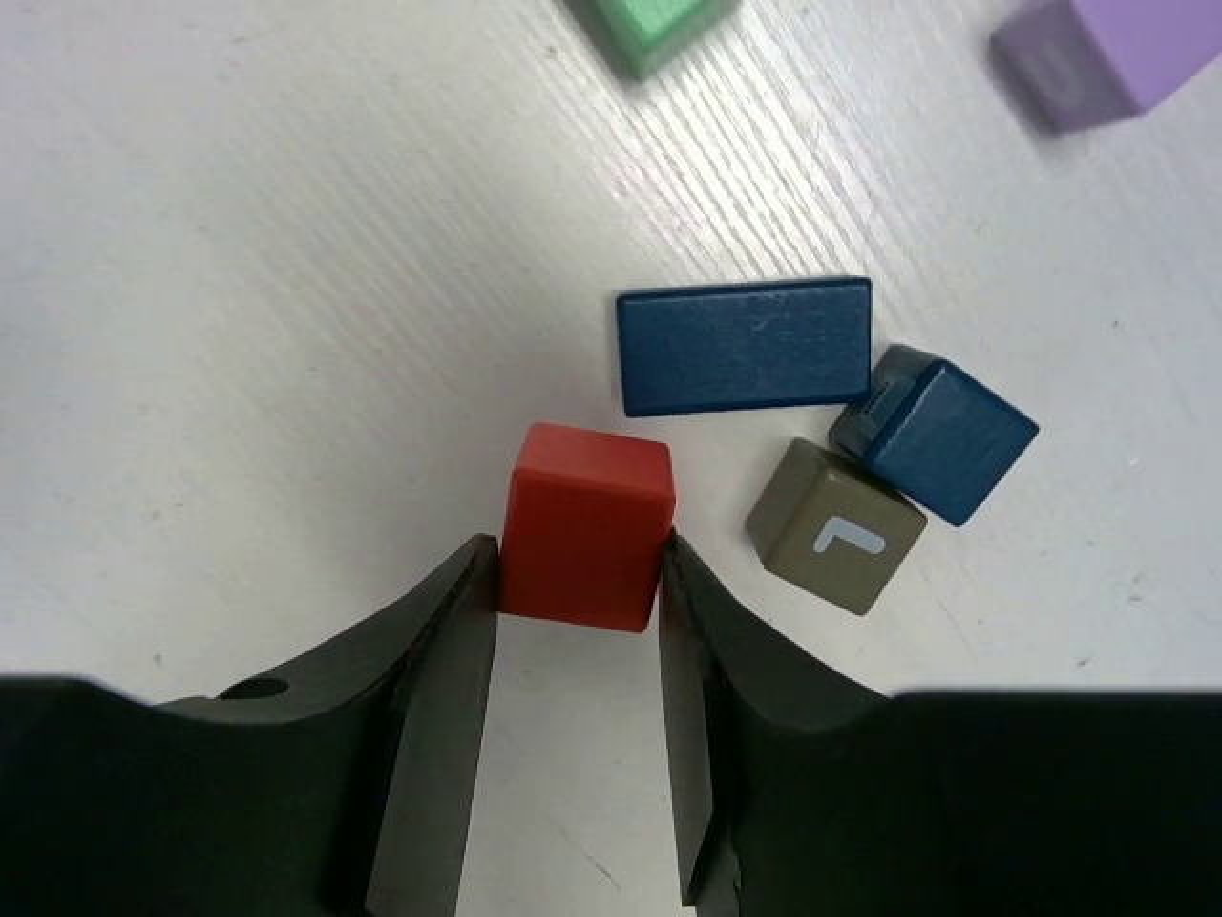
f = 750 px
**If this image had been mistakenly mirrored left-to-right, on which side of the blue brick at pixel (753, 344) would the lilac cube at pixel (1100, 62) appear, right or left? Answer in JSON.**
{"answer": "left"}

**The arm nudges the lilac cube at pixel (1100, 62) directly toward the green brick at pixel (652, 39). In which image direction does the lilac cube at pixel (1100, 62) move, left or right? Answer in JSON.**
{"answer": "left"}

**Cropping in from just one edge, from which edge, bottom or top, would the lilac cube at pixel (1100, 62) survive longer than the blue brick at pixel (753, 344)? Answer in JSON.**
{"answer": "bottom"}

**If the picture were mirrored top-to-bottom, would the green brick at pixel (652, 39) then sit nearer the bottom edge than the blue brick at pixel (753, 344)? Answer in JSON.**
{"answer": "yes"}

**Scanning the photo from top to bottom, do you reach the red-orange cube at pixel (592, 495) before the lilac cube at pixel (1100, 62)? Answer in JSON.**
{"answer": "no"}

